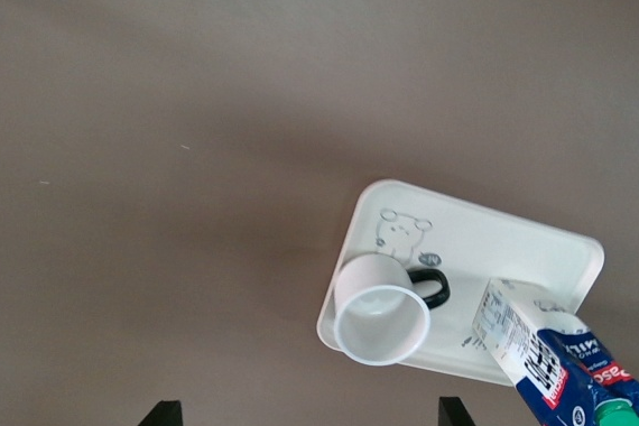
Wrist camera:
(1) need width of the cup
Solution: Around 10.3 centimetres, I'd say.
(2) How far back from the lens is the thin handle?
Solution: Depth: 49.6 centimetres.
